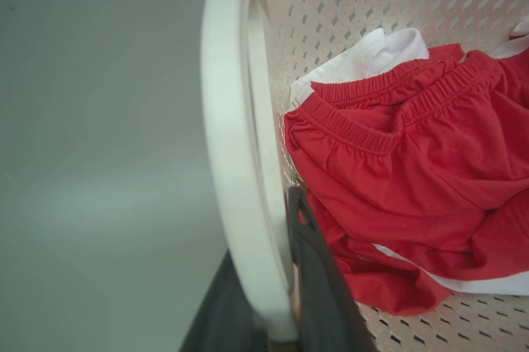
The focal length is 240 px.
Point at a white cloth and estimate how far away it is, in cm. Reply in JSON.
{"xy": [370, 54], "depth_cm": 18.1}
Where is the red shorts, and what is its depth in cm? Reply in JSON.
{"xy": [429, 171], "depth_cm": 15.3}
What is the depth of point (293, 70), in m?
0.184
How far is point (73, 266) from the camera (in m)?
0.346
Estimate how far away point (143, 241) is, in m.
0.348
